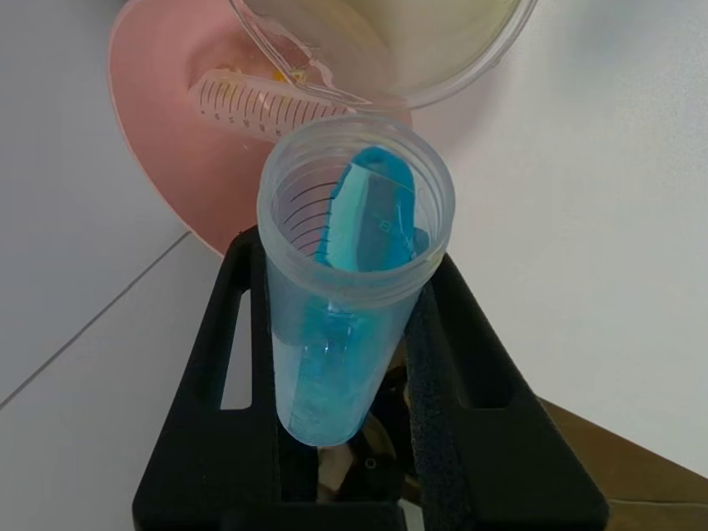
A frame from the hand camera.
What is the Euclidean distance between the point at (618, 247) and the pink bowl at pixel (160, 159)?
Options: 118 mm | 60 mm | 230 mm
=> 230 mm
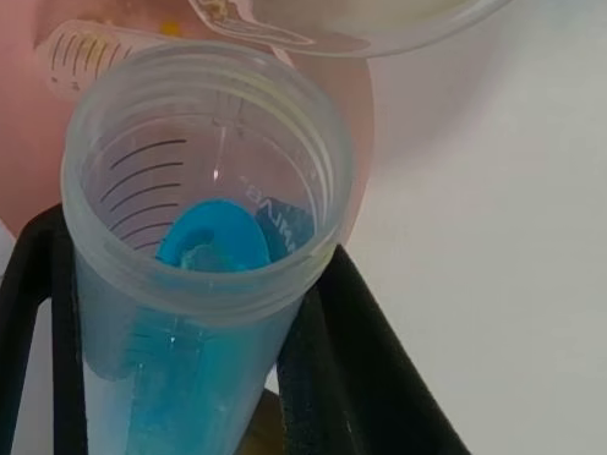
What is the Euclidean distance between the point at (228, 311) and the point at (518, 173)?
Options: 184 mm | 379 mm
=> 184 mm
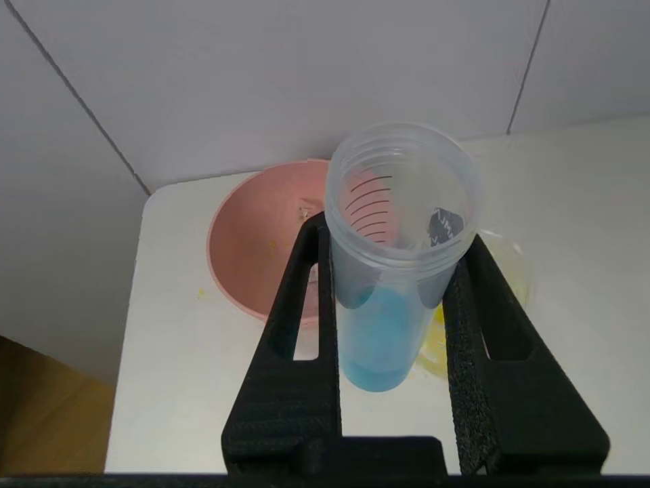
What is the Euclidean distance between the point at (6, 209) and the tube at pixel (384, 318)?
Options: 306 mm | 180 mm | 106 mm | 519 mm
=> 519 mm
